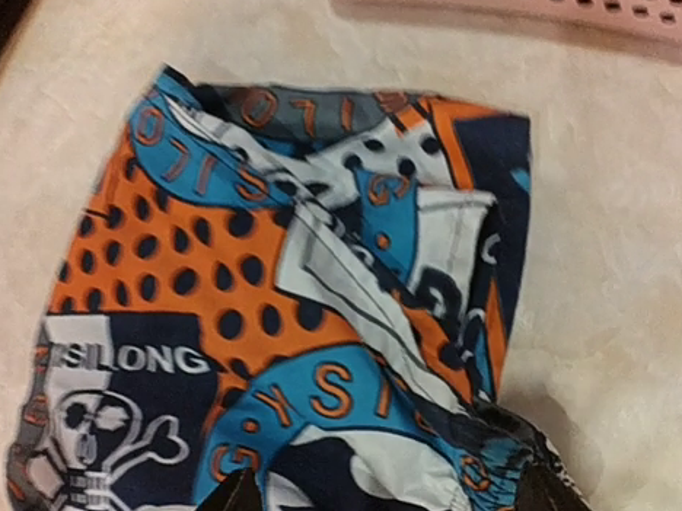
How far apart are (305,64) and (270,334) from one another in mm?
155

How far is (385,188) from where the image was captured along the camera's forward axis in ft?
0.702

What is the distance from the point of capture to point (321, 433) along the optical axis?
18.1 cm

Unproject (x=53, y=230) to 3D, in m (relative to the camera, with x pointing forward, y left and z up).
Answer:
(0.294, 0.192, 0.015)

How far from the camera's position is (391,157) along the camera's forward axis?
0.218 metres

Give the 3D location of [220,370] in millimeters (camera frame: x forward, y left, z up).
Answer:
(201, 51, -48)

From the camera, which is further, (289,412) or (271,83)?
(271,83)

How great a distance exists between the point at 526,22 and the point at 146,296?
23.7cm

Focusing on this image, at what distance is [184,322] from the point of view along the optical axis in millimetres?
208

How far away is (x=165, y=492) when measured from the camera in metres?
0.176

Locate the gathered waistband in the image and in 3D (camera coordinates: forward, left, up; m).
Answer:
[394,472], at (0.172, -0.019, -0.081)

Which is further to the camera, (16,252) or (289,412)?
(16,252)

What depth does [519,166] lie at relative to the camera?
19.5 centimetres

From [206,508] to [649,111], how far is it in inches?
9.74

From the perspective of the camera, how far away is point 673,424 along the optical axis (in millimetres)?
178

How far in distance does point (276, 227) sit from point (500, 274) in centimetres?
9.3

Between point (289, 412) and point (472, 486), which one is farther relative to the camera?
point (289, 412)

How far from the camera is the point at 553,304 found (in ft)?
0.672
